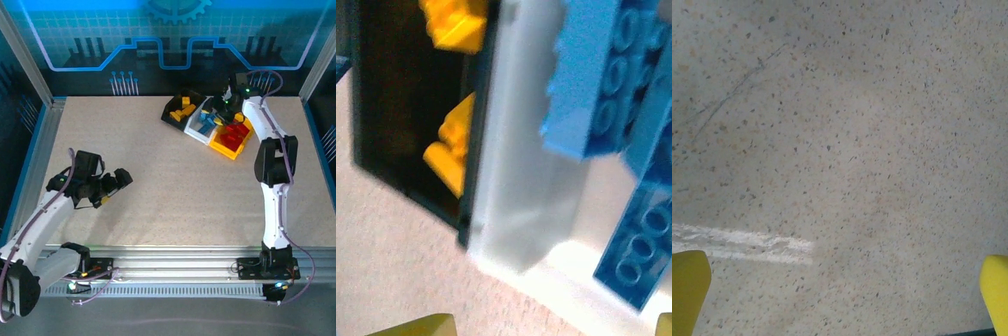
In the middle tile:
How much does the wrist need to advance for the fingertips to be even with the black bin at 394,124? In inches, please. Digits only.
6.2
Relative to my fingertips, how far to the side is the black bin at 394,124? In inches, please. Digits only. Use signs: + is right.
-4.2
